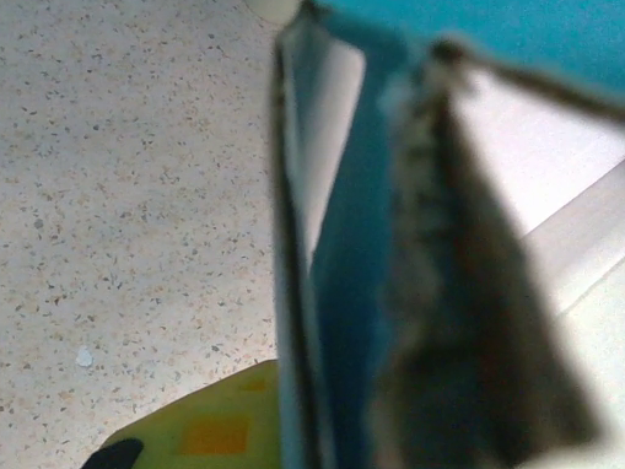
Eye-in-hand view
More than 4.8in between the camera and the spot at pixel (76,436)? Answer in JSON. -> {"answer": true}
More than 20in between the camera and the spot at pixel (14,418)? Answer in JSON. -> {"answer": false}
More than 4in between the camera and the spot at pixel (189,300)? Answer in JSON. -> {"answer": true}
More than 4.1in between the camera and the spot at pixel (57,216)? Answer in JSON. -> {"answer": true}
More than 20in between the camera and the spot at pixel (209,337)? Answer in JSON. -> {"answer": false}
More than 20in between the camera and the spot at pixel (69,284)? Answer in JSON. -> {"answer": false}
